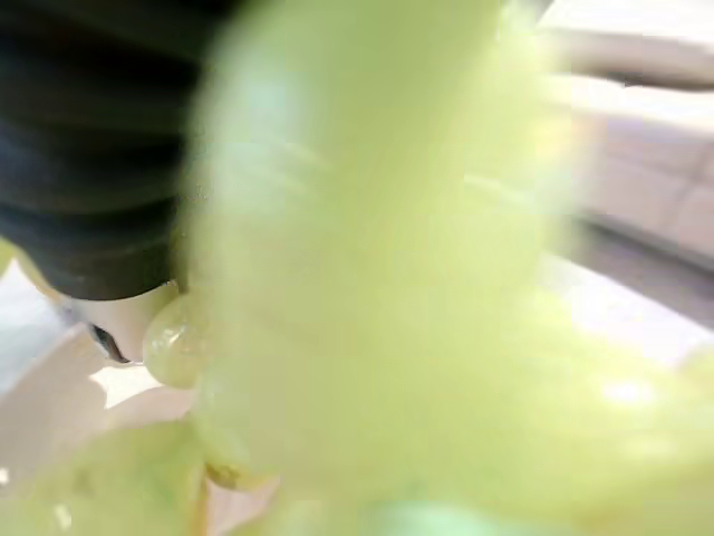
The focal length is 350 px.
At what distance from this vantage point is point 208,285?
6.1cm

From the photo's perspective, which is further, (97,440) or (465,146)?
(97,440)

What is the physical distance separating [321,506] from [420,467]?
2.3 cm

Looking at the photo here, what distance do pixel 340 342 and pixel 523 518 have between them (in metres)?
0.07

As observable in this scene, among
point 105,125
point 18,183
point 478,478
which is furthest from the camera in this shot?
point 478,478

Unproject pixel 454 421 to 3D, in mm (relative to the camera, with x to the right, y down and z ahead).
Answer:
(24, 29, 77)

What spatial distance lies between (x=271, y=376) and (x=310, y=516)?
0.04 metres

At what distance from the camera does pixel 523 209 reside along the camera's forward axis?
2.41 inches

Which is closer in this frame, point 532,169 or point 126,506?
point 532,169

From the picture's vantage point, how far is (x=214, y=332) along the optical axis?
6.5cm

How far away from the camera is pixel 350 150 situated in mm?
51

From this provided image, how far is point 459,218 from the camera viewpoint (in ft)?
0.19

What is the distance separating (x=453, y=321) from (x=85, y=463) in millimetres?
97

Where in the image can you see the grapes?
(391, 279)

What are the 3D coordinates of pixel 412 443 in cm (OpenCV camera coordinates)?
(1.4, 3.2, 7.4)

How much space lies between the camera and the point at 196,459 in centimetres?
8.9

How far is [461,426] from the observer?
78mm

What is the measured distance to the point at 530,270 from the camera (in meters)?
0.07
